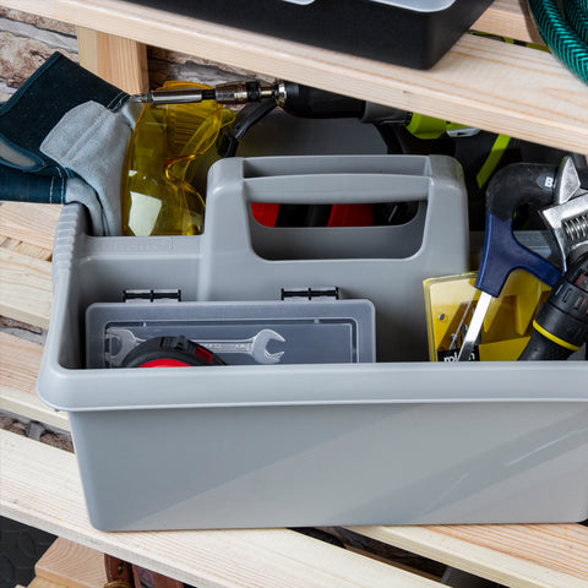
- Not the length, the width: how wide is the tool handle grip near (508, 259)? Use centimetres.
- roughly 6.0 centimetres
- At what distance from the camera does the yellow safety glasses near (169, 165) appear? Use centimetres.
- roughly 111.8 centimetres
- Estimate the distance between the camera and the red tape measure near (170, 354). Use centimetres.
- roughly 93.4 centimetres
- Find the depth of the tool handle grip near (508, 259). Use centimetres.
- roughly 98.8 centimetres
